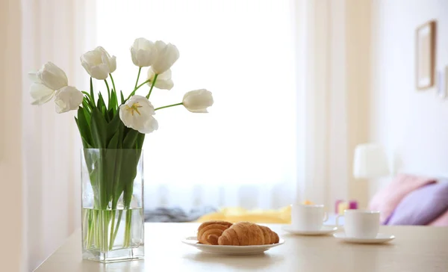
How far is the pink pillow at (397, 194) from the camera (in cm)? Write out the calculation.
Edge pixels: (380, 222), (435, 178)
True size ≈ 34.6 cm
Apparent size = √((435 − 380)² + (222 − 178)²) = 70 px
Focal length ≈ 900 px
Distance from the camera = focal length × true size / apparent size = 900 × 34.6 / 70 = 444.9 cm
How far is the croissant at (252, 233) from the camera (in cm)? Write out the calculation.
Edge pixels: (217, 238), (279, 238)
True size ≈ 12.9 cm
Apparent size = 279 − 217 = 62 px
Distance from the camera = focal length × true size / apparent size = 900 × 12.9 / 62 = 187.3 cm
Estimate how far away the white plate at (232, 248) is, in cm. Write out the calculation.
Edge pixels: (181, 240), (283, 243)
True size ≈ 21.3 cm
Apparent size = √((283 − 181)² + (243 − 240)²) = 102 px
Distance from the camera = focal length × true size / apparent size = 900 × 21.3 / 102 = 187.9 cm
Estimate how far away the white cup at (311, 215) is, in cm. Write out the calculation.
Edge pixels: (291, 217), (326, 217)
True size ≈ 8.7 cm
Apparent size = 326 − 291 = 35 px
Distance from the camera = focal length × true size / apparent size = 900 × 8.7 / 35 = 223.7 cm
